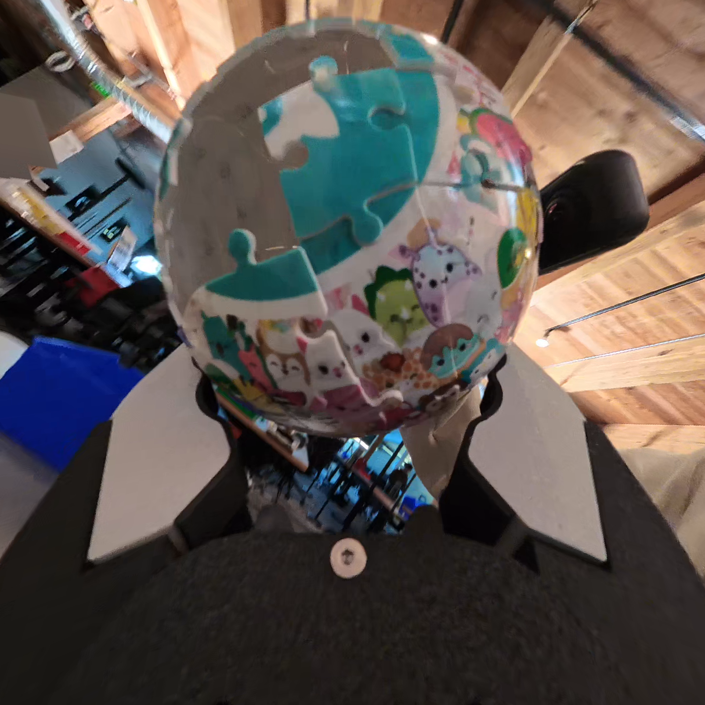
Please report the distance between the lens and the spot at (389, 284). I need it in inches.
The spot at (389, 284) sits about 2.4 inches away.
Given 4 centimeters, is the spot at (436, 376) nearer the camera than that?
No
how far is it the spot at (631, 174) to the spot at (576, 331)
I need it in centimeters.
They're about 384.9 centimeters apart.
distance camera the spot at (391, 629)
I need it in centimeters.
I'd say 4.2 centimeters.
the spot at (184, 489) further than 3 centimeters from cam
Yes
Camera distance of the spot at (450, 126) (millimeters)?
Its depth is about 60 millimeters.
